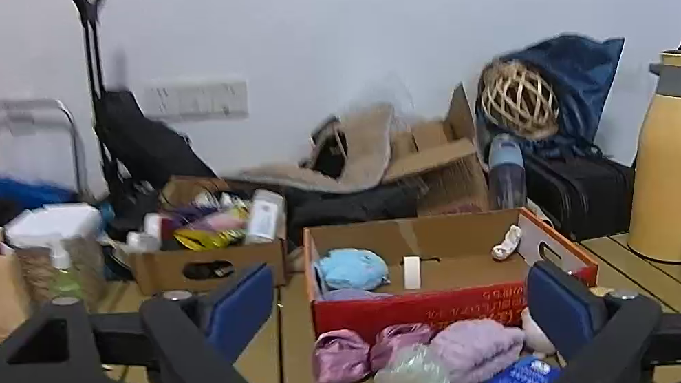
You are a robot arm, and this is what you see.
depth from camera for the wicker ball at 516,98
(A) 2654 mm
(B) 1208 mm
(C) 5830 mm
(B)
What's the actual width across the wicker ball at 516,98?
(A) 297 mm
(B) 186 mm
(B)
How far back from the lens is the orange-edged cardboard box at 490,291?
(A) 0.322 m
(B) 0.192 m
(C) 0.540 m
(C)
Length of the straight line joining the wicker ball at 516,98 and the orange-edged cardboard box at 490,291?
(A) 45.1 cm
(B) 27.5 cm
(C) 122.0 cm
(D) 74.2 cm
(D)
